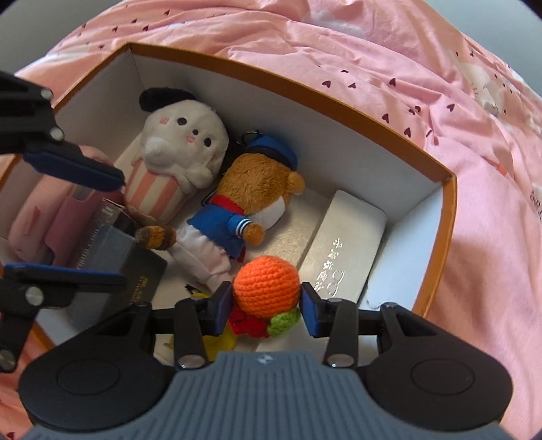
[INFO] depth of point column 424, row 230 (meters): 0.147
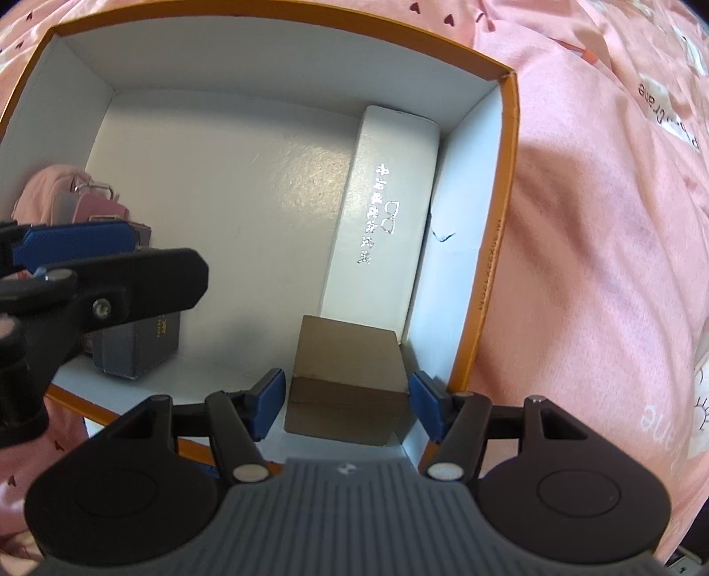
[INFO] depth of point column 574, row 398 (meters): 0.167
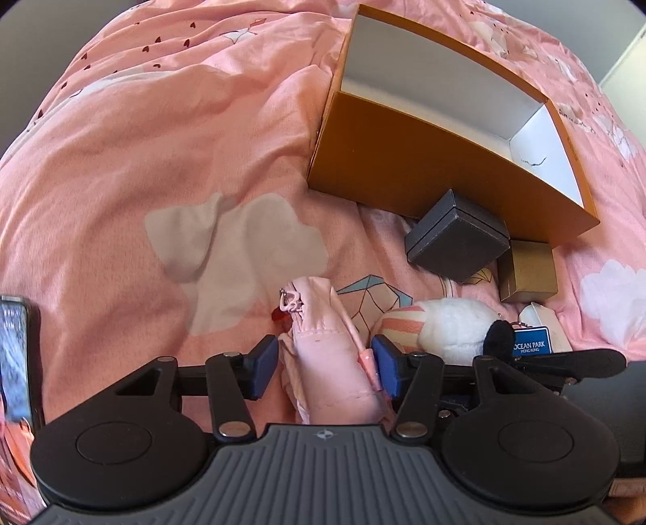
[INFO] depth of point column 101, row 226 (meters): 0.129
